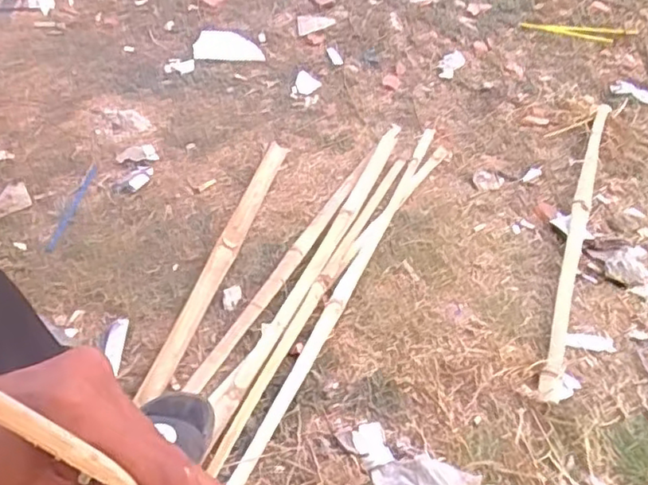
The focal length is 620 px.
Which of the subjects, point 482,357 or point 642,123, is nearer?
point 482,357

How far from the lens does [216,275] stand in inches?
37.97

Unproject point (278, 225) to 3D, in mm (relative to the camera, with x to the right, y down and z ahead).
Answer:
(-78, -29, 1051)

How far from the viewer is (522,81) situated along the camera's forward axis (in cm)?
142.1

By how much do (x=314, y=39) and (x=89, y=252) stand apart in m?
0.799

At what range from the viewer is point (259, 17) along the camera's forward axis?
1.566 metres

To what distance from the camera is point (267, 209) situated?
108.1 centimetres

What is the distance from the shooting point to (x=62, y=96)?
4.468 ft

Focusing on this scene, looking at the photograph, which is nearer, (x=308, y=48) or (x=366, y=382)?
(x=366, y=382)

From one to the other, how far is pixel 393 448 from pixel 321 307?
0.762 ft

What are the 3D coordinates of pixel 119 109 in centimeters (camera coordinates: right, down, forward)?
(-43.2, -28.1, 130.4)

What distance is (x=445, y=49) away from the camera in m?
1.505

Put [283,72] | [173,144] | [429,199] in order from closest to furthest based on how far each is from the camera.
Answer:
[429,199] < [173,144] < [283,72]

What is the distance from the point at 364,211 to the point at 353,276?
6.05 inches

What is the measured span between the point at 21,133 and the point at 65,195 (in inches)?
9.58

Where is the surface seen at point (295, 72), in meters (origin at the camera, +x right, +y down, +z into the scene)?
(-0.065, -0.389, 1.417)

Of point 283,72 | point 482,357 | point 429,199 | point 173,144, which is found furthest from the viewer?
point 283,72

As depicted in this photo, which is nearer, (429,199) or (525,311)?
(525,311)

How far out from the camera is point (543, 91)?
4.563 feet

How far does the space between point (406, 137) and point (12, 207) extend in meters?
0.750

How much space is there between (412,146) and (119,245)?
0.579 meters

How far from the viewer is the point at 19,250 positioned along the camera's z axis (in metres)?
1.015

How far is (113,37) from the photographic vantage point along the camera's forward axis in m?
1.591
